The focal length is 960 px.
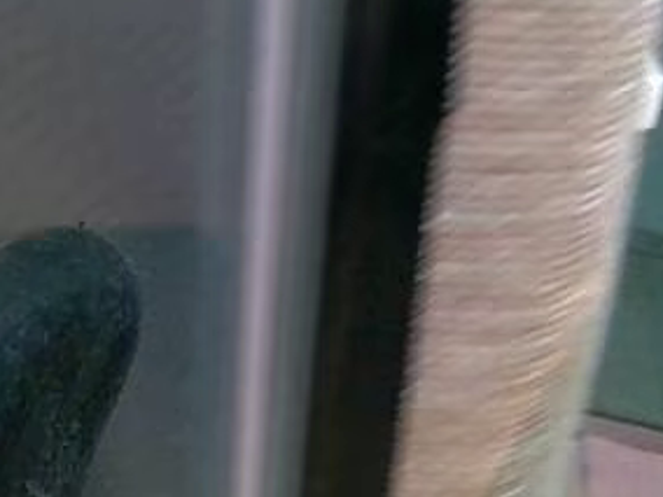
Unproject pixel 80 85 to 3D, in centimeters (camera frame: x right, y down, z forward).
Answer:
(-2.7, -1.8, 10.2)

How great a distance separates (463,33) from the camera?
9.9 cm

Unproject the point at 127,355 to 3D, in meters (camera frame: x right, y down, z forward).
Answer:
(-0.023, 0.012, 0.107)

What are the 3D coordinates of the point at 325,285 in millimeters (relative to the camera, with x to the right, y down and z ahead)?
(-1, 4, 112)

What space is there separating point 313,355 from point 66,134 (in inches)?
1.54

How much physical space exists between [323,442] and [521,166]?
0.044 m

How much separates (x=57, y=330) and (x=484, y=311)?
5.5cm

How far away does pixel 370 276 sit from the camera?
11.1 cm

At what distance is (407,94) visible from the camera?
9.9 centimetres

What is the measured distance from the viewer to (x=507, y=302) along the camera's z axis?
0.118 meters

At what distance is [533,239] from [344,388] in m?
0.030

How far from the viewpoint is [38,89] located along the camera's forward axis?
0.103 m

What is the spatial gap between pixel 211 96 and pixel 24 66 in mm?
20

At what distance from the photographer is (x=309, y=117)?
0.332ft

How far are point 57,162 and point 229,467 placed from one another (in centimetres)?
4.7

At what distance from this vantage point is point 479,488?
0.445ft

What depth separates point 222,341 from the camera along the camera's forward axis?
11.9 cm

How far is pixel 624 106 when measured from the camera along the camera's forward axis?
0.111 m
